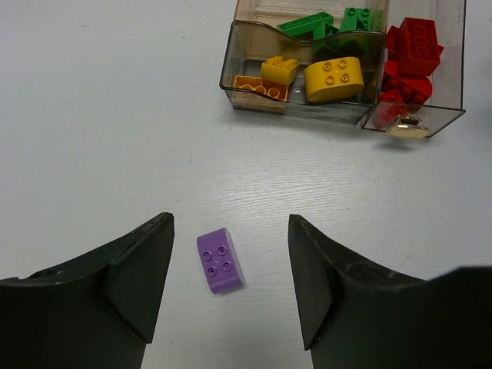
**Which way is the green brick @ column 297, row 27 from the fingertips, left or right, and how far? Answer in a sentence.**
That's 73mm right.

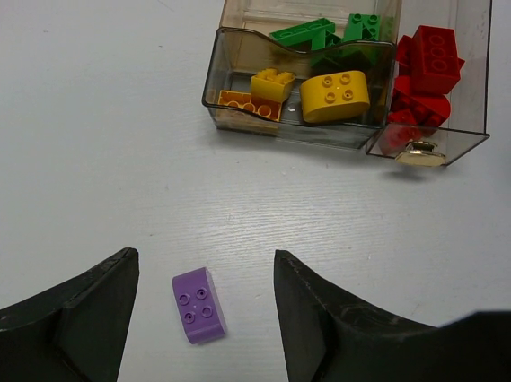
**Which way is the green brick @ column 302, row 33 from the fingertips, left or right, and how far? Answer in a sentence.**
That's 92mm right.

